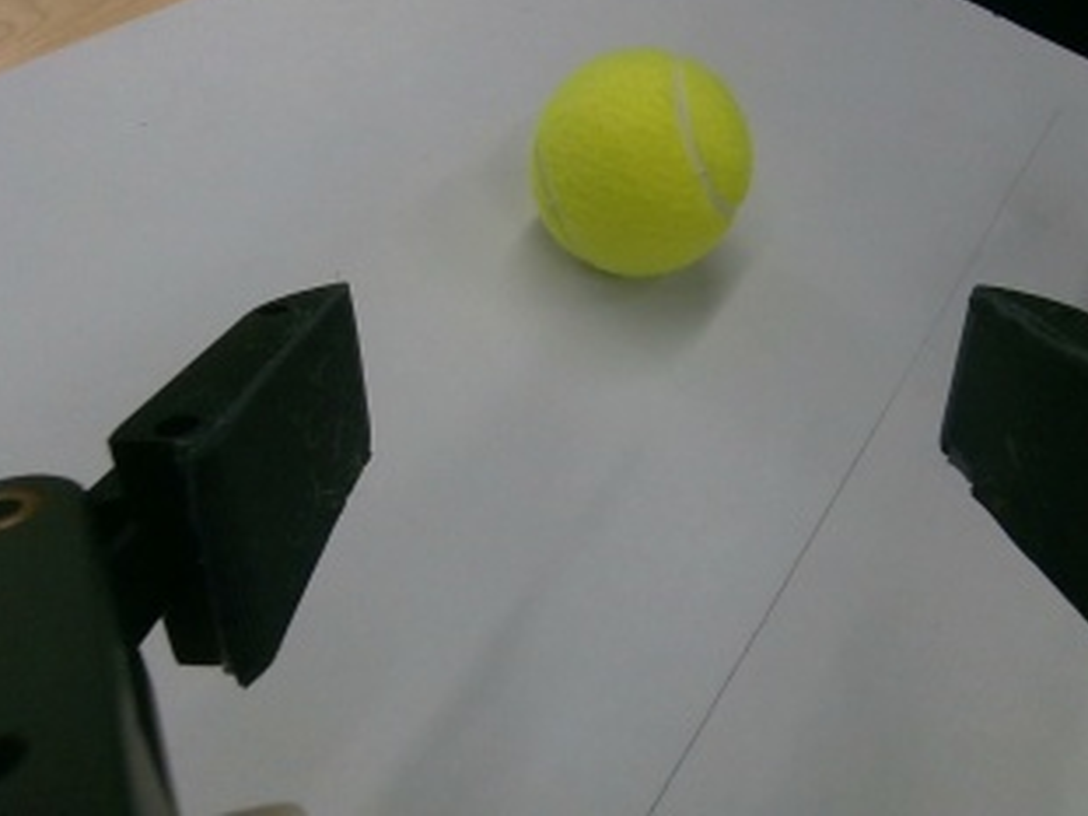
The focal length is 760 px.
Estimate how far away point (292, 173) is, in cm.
25.2
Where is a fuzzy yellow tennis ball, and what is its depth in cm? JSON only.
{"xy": [641, 159], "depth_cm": 20.4}
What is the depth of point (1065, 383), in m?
0.082
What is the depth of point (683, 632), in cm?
18.8
